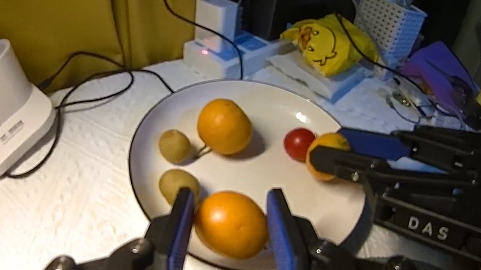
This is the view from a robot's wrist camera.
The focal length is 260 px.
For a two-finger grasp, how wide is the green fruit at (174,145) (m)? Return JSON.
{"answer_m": 0.023}
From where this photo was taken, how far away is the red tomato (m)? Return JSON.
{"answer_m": 0.202}
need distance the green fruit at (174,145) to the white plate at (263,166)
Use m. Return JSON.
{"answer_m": 0.072}
